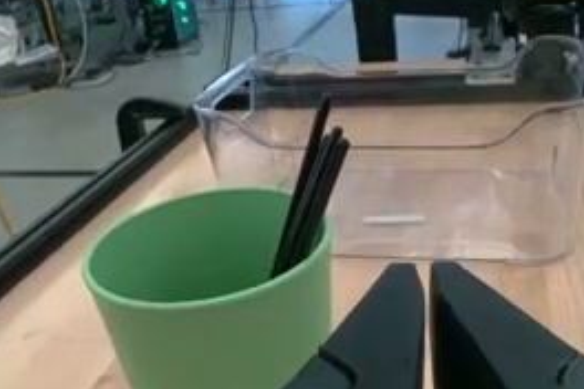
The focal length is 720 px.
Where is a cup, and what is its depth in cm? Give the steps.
Position in the image: (220, 328)
Edges: (117, 351), (327, 262)
Size in the image = √((327 - 117)² + (351 - 262)²) = 228 px
True size ≈ 7.1 cm
Distance from the camera = focal length · true size / size in the image = 720 · 7.1 / 228 = 22.4 cm
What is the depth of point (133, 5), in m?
4.902
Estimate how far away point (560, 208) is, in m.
0.437
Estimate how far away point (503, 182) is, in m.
0.442
